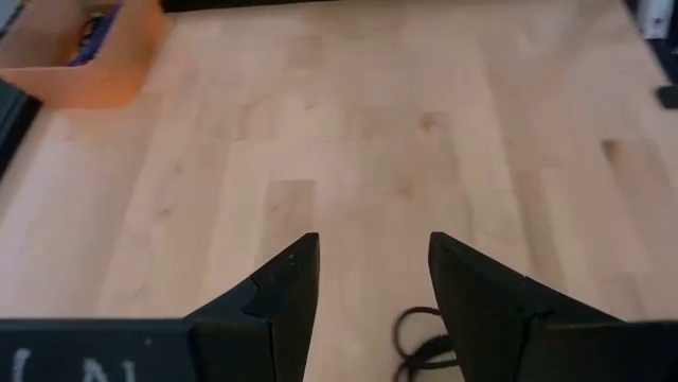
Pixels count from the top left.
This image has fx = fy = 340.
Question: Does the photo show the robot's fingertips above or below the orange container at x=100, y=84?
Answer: below

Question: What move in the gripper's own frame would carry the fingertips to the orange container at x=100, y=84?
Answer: 27.5 centimeters left / 4.1 centimeters up / 29.1 centimeters forward

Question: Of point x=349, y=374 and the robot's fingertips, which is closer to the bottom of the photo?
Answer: point x=349, y=374

